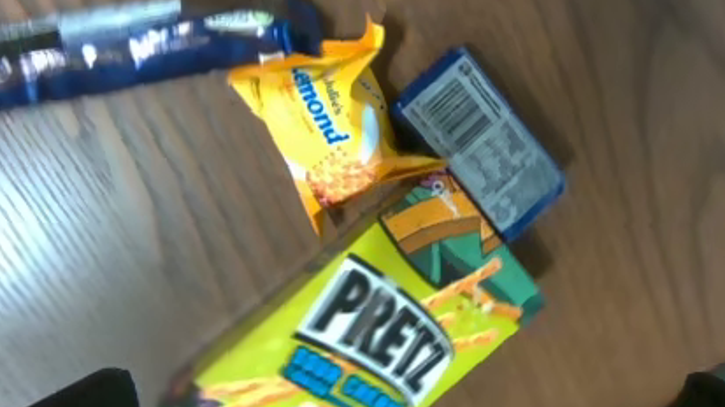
**To crop the packet located at 415,295 out of this picture while leaving the blue wrapper located at 106,49 in, which edge, right or left, should the crop come from?**
right

**If you listed the objects in the order a Hebrew reader scans a line, which comes last, the packet located at 415,295 or the blue wrapper located at 106,49?**
the blue wrapper

